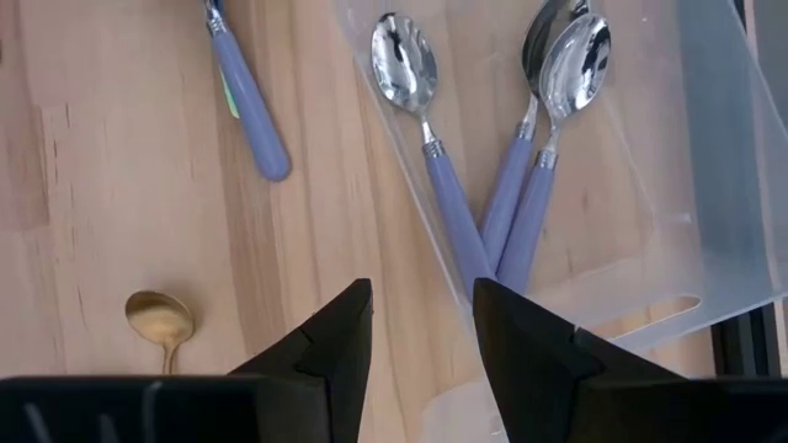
The lavender handle at pixel (246, 105) sideways from the fingers: how far, in centimetres? Use a full sentence. Measured sideways from the fingers, the position of the lavender handle at pixel (246, 105) is 9.3 cm to the left.
Would a 9 cm advance of the TCP along its approach vector fall short of the lavender handle at pixel (246, 105)? Write 1 for yes and 0 for no. 1
